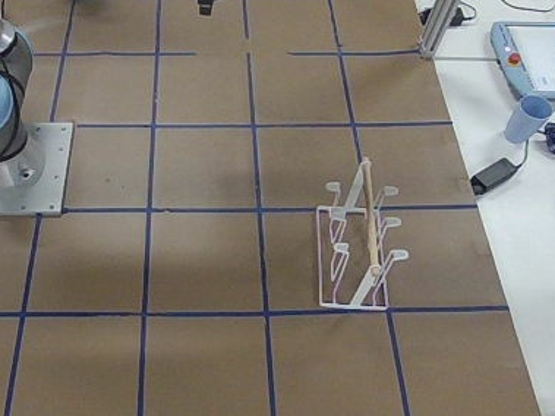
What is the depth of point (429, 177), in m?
1.217
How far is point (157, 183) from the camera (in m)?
1.216
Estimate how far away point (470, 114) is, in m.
1.404
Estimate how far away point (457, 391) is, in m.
0.979
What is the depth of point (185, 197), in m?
1.194
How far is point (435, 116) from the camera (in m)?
1.302
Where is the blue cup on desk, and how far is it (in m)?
(533, 110), 1.312 m
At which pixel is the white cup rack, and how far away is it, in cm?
(352, 252), 111.8 cm
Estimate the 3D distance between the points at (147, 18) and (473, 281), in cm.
106.5
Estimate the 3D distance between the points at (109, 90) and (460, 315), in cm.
95.0
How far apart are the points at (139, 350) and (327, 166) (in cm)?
58.8
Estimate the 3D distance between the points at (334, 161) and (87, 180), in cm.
56.6
